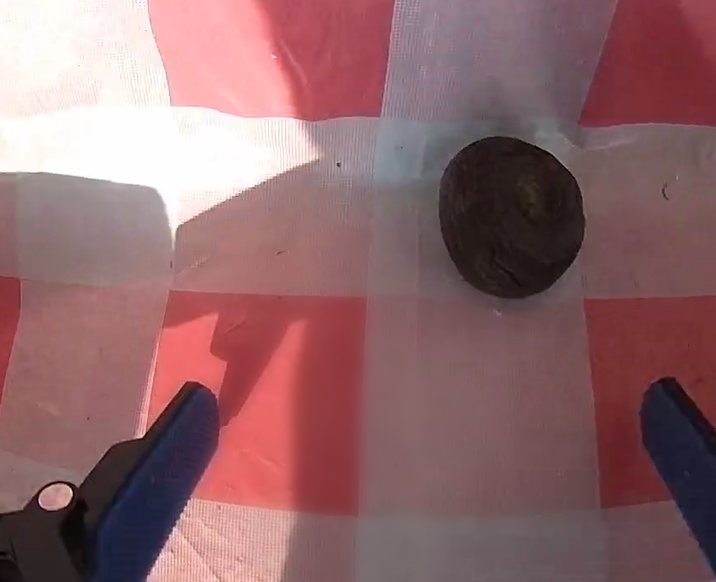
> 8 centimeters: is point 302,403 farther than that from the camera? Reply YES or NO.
YES
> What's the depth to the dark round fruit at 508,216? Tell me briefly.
The camera is separated from the dark round fruit at 508,216 by 11.1 centimeters.
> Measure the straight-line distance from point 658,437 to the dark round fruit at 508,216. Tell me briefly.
The distance of point 658,437 from the dark round fruit at 508,216 is about 6.0 centimeters.
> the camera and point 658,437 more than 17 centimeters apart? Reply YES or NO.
NO
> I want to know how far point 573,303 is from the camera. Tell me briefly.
The z-distance from the camera to point 573,303 is 12.6 centimeters.
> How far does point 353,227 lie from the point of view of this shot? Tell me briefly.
Point 353,227 has a depth from the camera of 14.0 centimeters.
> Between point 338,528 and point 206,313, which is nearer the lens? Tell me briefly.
In the depth comparison of point 206,313 and point 338,528, the closer one is point 338,528.
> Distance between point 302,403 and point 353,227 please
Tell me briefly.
The distance separating point 302,403 and point 353,227 is roughly 4.9 centimeters.
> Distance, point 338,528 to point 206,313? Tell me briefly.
The 3D distance between point 338,528 and point 206,313 comes to 6.5 centimeters.
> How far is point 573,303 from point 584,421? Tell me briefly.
As the crow flies, point 573,303 to point 584,421 is 3.1 centimeters.
